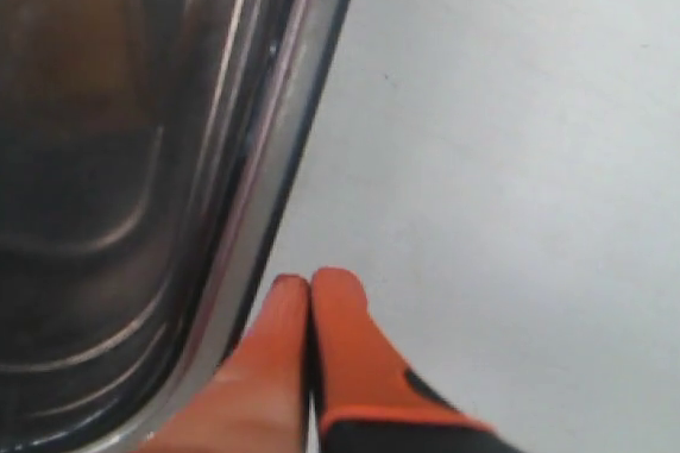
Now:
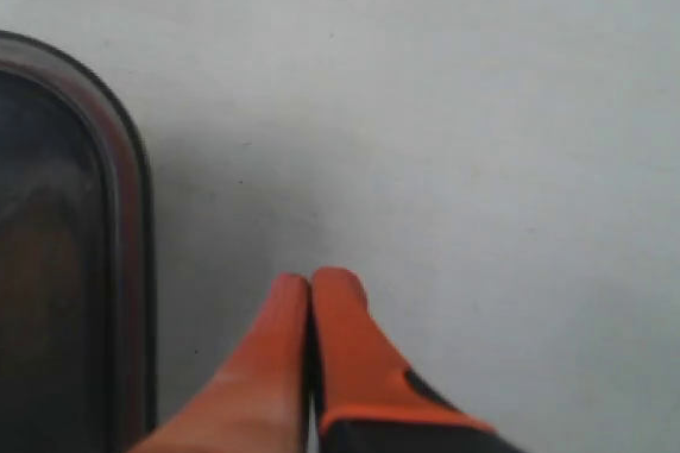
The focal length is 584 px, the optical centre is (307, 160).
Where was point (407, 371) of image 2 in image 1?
on the gripper
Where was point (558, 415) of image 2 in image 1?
[599, 260]
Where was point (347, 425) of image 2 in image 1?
on the gripper
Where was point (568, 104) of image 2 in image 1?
out of view
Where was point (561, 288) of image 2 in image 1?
[644, 141]
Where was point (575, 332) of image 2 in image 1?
[641, 186]
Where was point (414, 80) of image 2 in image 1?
out of view
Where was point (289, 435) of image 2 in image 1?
on the gripper
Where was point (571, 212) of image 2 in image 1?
out of view
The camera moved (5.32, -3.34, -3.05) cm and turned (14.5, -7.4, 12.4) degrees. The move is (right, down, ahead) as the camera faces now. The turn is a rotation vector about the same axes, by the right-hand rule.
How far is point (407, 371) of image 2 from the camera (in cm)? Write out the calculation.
In image 1: it moves with the camera, so can't triangulate
Depth by eye ~ 8.0 cm
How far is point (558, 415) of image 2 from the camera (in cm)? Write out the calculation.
In image 1: (599, 260)
Lens distortion: small
Without the rotation = (599, 260) rotated by (-14.5, 7.4, -12.4) degrees = (760, 350)
Parallax in x = 760 - 558 = 202 px
Pixels from centre = 760 - 307 = 453 px
Depth = (focal length * move right - pixels from centre * move ahead) / parallax = (584 * 5.32 - 453 * (-3.05)) / 202 = (3106.88 - (-1381.65)) / 202 = 4488.53 / 202 = 22.2 cm
